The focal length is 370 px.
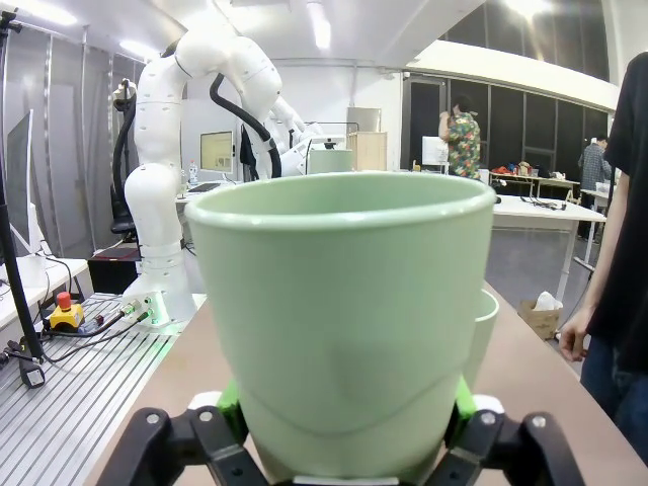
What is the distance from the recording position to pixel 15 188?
0.745 meters

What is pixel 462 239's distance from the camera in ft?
0.215

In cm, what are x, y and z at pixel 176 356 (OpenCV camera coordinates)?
(-21.9, 15.1, 49.7)

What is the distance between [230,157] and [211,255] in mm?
3658

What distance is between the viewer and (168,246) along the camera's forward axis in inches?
32.74

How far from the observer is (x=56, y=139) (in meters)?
3.048

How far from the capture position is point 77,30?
2.960 meters

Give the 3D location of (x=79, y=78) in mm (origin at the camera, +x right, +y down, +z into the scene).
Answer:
(-2965, -2158, 3307)

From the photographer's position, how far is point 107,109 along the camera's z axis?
4087mm

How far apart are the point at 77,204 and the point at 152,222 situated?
3798 mm

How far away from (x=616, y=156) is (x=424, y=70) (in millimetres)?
5263

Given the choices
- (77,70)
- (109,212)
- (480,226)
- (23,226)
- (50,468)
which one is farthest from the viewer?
(109,212)

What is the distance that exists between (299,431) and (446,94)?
5.966 meters

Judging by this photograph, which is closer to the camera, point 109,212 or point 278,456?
point 278,456

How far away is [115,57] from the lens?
13.258ft

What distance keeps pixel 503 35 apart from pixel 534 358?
5.933 metres

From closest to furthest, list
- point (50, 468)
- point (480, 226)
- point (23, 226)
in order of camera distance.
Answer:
1. point (480, 226)
2. point (50, 468)
3. point (23, 226)

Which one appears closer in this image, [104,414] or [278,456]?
[278,456]

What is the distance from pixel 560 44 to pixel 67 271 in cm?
674.1

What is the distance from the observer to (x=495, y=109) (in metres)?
5.050

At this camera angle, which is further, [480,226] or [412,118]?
[412,118]

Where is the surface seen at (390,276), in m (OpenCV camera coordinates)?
(0.012, 0.004, 0.062)

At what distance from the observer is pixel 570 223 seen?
1.680 metres
